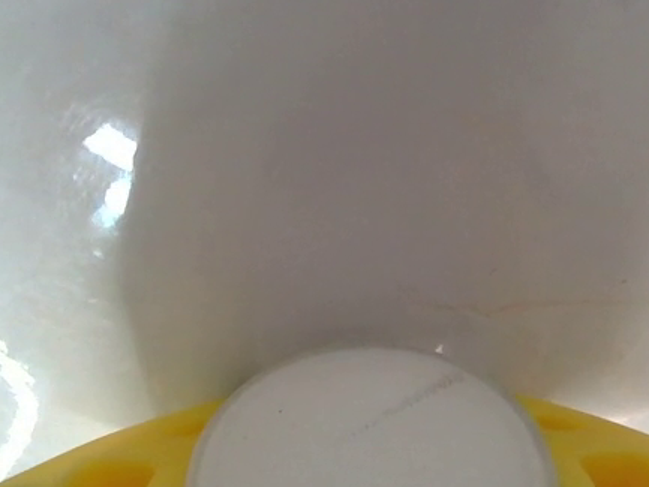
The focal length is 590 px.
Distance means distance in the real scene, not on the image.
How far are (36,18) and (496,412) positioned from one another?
68 mm

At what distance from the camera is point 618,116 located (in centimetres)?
7.0

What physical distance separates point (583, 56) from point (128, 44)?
53 millimetres

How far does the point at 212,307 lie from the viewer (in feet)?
0.279

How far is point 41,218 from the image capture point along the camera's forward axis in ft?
0.255

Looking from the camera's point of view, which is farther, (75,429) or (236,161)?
(75,429)

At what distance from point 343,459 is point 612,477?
0.033 meters

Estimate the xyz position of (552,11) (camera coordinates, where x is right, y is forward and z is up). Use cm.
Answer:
(2.6, 6.4, 2.6)

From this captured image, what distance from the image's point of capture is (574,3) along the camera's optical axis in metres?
0.063

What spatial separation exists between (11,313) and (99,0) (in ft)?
0.152

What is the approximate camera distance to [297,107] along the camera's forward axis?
0.070m

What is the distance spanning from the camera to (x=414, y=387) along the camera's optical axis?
0.234 feet

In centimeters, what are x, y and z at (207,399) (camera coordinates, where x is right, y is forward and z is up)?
(-1.8, 9.4, -2.4)

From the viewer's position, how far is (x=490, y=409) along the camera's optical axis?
0.069 m

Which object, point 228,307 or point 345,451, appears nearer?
point 345,451

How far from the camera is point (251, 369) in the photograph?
0.298 feet

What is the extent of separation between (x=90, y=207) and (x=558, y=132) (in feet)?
0.196

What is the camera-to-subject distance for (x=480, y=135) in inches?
2.81

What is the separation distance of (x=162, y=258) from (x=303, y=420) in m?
0.029

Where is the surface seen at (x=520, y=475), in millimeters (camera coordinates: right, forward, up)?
(21, 62, -24)
